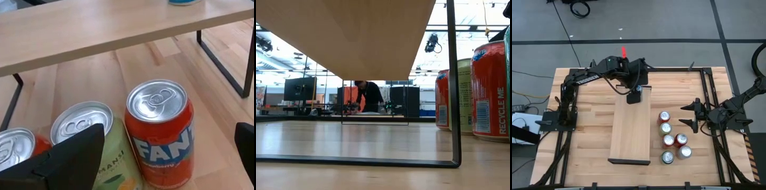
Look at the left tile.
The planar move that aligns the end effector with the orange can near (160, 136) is 0 cm left and 4 cm down.
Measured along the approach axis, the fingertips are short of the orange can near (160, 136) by 6 cm.
